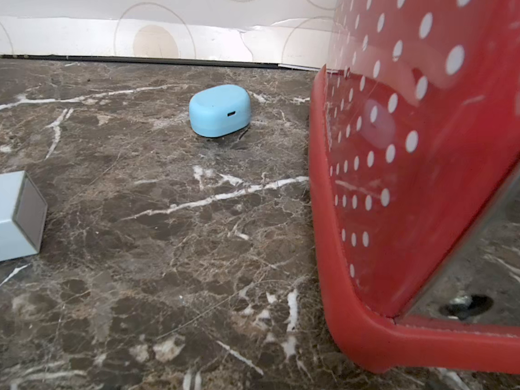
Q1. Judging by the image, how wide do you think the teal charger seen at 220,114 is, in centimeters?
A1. About 5.5 centimeters.

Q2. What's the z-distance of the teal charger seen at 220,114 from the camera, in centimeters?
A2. About 26.9 centimeters.

